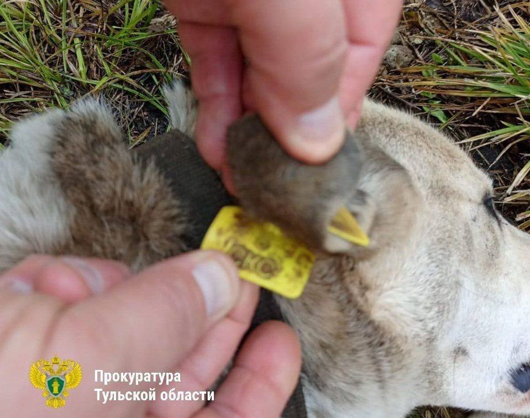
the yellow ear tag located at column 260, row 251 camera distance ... 0.29 m
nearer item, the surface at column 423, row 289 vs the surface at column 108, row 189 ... the surface at column 108, row 189
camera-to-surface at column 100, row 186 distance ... 0.30 m
